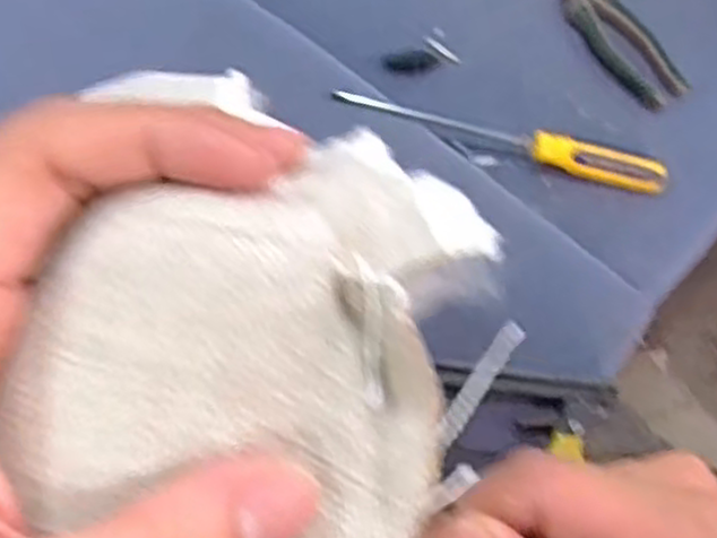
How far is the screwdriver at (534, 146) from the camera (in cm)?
72.3
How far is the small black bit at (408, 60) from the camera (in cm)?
75.9
